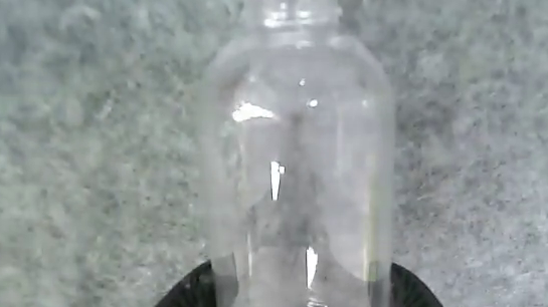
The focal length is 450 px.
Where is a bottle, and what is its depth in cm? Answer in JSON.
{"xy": [296, 115], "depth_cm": 11.6}
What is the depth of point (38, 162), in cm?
12.0
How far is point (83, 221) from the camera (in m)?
0.126
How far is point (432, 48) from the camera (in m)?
0.125
